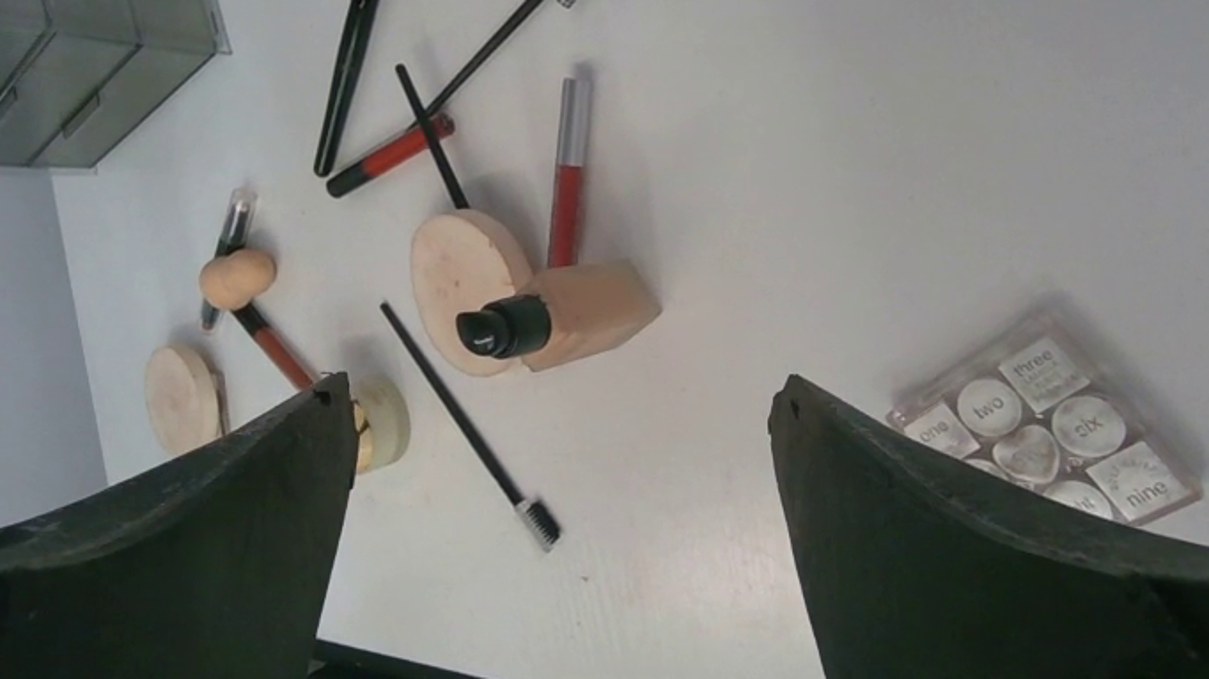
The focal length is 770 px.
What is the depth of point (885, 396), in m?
0.292
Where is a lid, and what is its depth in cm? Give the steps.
Position in the image: (506, 330)
Endpoints: (461, 340), (548, 318)
Size in pixels = √((548 - 461)² + (340 - 318)²) = 90 px
Real size ≈ 3.4 cm
Distance from the camera = focal length · real size / size in pixels = 770 · 3.4 / 90 = 29.1 cm
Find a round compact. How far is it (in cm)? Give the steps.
Position in the image: (990, 410)
Endpoints: (969, 428), (1009, 388)
Size in pixels = √((1009 - 969)² + (428 - 388)²) = 57 px
Real size ≈ 1.9 cm
Distance from the camera = focal length · real size / size in pixels = 770 · 1.9 / 57 = 25.7 cm
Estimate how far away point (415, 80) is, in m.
0.426
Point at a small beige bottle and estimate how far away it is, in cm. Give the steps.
Position in the image: (584, 307)
Endpoints: (542, 271), (572, 360)
Size in pixels = √((572 - 542)² + (360 - 271)²) = 94 px
Real size ≈ 3.8 cm
Distance from the camera = focal length · real size / size in pixels = 770 · 3.8 / 94 = 31.1 cm
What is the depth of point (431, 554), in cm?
46.7
